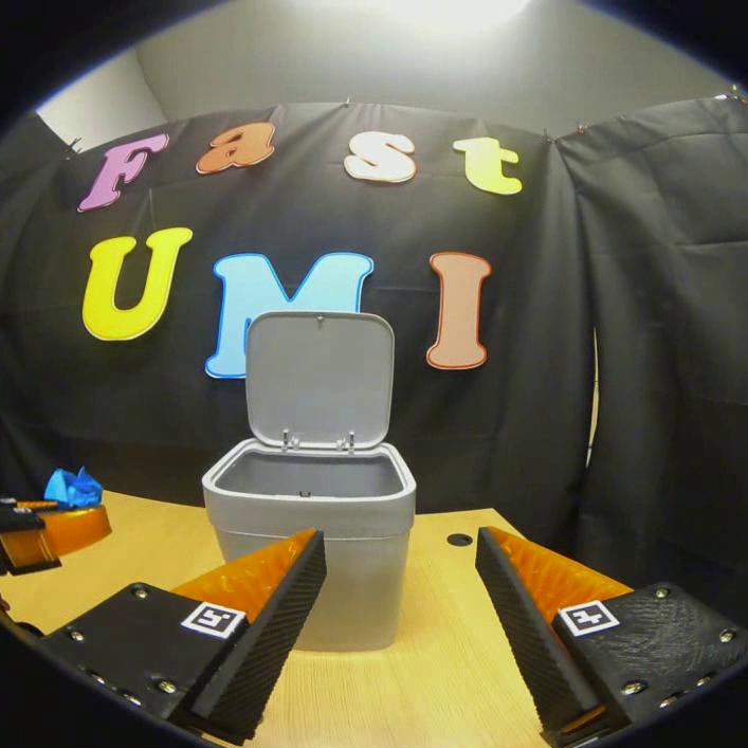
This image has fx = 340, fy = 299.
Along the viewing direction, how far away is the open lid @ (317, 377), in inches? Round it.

roughly 17 inches

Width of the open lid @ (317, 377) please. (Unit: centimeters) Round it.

roughly 20 centimeters

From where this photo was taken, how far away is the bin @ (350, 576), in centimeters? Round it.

roughly 28 centimeters

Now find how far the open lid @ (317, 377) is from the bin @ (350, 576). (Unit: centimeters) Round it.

roughly 27 centimeters

